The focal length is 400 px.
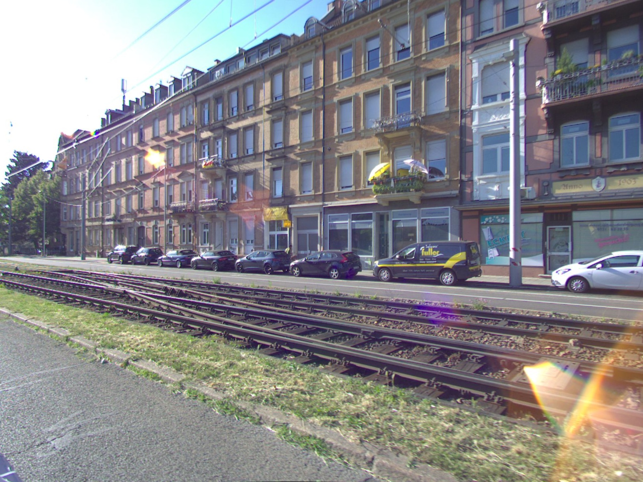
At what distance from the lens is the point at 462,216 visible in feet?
70.7

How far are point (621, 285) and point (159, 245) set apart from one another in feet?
123

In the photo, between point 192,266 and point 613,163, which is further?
point 192,266

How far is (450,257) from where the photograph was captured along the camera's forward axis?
17275 millimetres

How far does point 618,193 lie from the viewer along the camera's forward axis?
16.7 meters

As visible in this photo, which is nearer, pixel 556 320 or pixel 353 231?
pixel 556 320

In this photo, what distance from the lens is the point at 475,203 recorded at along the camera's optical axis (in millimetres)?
20319

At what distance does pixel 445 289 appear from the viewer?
15.4 m

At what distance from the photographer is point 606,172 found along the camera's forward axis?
59.2 feet

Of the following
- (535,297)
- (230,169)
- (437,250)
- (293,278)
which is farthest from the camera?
(230,169)

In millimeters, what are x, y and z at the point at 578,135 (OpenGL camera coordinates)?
(11505, 4630, -18882)

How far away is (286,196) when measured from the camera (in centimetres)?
2935

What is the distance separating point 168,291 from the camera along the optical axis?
12.4 meters

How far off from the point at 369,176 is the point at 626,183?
11541 mm

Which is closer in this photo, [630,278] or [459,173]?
[630,278]

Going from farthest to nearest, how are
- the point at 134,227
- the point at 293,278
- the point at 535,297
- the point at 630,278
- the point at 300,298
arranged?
the point at 134,227 → the point at 293,278 → the point at 630,278 → the point at 535,297 → the point at 300,298

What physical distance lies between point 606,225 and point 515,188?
3.85 meters

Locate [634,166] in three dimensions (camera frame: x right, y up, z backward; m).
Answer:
(12.81, 2.98, -17.43)

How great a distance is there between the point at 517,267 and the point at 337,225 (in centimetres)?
1093

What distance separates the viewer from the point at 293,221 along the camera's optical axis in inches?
1137

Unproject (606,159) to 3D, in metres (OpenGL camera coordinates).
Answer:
(12.11, 3.38, -18.05)

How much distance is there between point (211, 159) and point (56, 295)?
2367 cm

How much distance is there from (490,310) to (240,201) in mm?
25886
